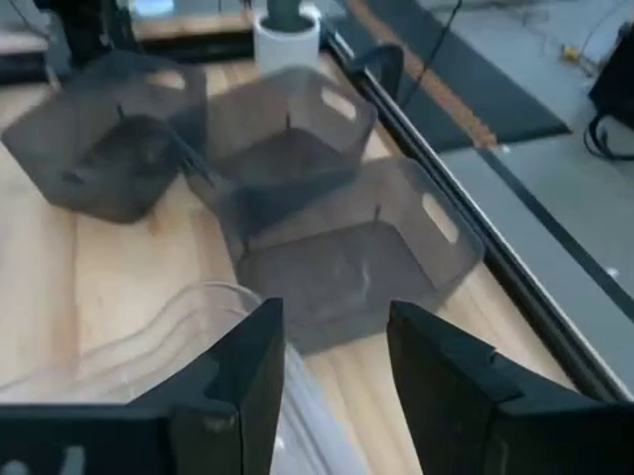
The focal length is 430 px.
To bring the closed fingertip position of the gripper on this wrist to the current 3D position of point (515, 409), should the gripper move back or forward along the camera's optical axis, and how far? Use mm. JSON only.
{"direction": "back", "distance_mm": 51}

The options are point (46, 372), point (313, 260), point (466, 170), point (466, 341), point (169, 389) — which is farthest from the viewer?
point (466, 170)

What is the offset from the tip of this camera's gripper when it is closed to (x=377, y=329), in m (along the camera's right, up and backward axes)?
(0.044, -0.060, -0.261)

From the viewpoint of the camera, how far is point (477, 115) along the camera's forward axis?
2413 mm

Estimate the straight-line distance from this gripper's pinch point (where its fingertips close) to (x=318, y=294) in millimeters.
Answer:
292

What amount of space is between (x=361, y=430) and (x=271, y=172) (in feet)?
1.026

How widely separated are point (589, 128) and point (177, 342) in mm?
2723

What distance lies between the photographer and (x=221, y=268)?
16.33 inches

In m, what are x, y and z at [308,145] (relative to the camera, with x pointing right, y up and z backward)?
(-0.012, 0.119, -0.558)

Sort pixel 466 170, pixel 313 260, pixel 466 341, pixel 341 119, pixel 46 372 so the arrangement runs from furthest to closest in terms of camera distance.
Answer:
pixel 466 170 > pixel 341 119 > pixel 313 260 > pixel 46 372 > pixel 466 341

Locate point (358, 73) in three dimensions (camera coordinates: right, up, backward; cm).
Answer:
(6.4, 25.5, -67.0)

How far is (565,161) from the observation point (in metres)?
2.208

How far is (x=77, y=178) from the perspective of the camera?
400 millimetres

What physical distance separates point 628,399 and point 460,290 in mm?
146

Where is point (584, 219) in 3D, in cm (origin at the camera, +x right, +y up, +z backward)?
(119.2, 7.9, -194.4)

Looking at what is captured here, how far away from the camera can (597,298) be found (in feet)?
5.439

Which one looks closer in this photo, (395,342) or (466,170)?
(395,342)

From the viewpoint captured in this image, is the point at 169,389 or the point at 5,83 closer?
the point at 169,389

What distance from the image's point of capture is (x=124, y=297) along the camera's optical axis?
38.5 centimetres

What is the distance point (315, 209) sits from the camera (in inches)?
16.70

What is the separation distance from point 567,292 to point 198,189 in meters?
1.648

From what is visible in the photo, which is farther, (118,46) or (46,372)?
(118,46)

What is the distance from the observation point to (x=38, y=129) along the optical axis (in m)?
0.431

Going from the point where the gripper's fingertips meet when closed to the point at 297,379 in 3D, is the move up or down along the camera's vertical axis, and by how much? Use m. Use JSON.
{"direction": "down", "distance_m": 0.092}

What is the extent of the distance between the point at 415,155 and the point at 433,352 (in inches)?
19.45

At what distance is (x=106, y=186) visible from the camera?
0.406m

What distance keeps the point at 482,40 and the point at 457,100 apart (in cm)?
87.8
